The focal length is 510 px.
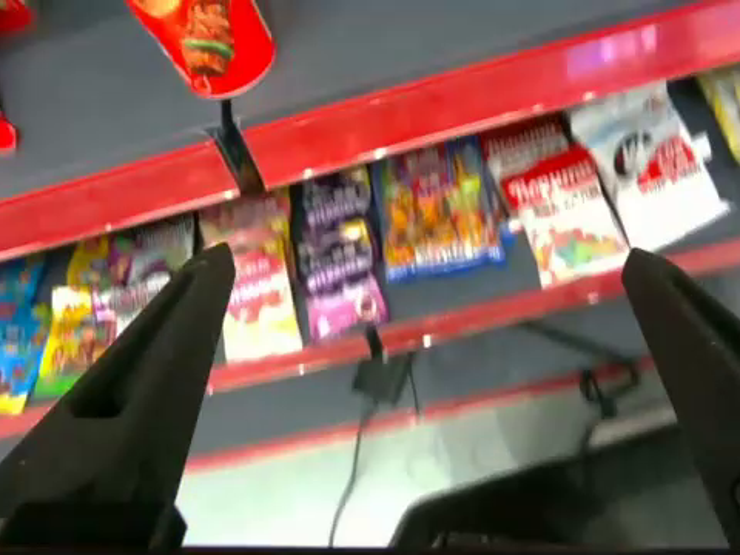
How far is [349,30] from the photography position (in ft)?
1.04

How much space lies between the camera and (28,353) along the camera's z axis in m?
0.77

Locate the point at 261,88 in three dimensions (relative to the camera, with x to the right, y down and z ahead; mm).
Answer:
(-65, -115, 310)

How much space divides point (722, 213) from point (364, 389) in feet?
2.25

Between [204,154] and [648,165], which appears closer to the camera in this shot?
[204,154]

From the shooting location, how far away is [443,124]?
304mm

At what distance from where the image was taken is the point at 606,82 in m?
0.29

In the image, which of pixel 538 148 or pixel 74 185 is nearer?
pixel 74 185

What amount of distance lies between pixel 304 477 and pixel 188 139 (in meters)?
0.94

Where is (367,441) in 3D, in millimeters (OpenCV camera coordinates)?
(-2, 359, 1092)

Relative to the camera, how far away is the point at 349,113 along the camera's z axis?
0.968ft

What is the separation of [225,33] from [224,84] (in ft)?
0.10

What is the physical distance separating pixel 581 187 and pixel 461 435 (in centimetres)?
63.0

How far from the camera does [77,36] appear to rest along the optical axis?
1.236 feet

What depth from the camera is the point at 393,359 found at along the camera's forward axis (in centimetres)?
102.4

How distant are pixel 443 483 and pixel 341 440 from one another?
0.774 ft

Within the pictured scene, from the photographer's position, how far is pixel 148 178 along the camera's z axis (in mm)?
317

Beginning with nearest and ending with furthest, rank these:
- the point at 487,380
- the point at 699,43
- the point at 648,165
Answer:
the point at 699,43 → the point at 648,165 → the point at 487,380

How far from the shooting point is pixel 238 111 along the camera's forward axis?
1.007 ft

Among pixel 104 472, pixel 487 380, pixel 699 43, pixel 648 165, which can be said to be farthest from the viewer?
pixel 487 380

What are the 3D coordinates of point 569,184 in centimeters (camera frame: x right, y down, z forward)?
(26.1, -12.1, 64.2)

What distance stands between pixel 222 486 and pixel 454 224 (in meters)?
0.82
